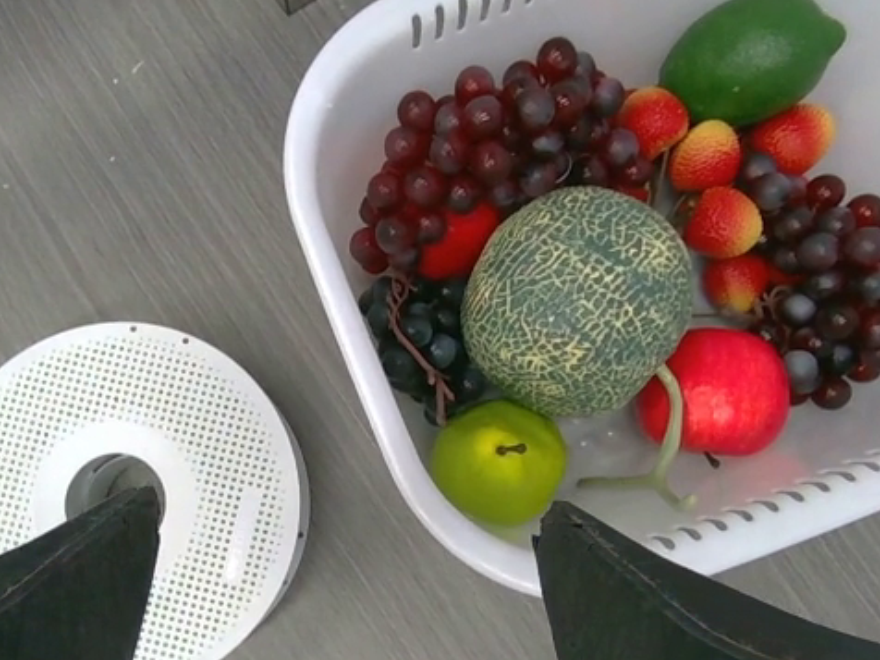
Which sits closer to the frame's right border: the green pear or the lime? the lime
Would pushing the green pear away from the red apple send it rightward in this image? no
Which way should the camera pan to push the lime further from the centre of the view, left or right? left
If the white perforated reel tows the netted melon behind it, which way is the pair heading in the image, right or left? left
